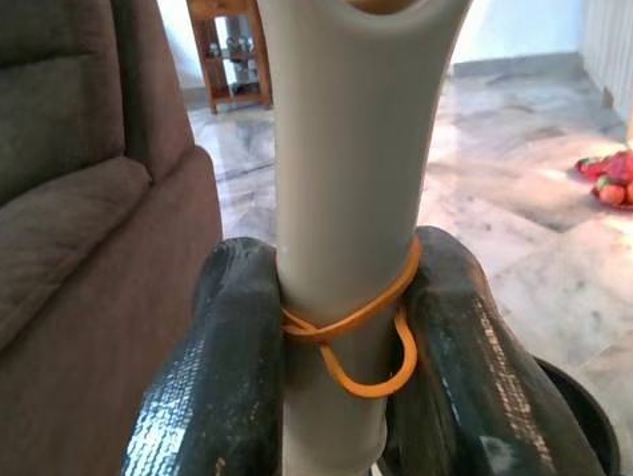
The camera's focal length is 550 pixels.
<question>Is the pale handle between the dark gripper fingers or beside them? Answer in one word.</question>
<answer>Between</answer>
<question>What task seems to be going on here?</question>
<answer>The gripper is holding a pale handle upright in a room with a marble floor.</answer>
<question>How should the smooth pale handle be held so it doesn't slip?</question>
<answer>Squeeze firmly from both sides, keeping it upright.</answer>
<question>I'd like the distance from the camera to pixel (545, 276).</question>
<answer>About 131.5 centimeters.</answer>
